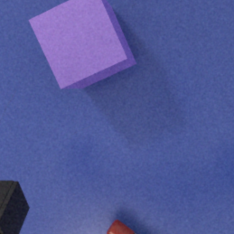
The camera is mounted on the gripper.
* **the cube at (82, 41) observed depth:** 13.7 cm
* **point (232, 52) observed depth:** 15.5 cm
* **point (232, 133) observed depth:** 16.0 cm
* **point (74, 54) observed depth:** 13.8 cm
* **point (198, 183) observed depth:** 16.6 cm
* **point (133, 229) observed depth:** 17.6 cm
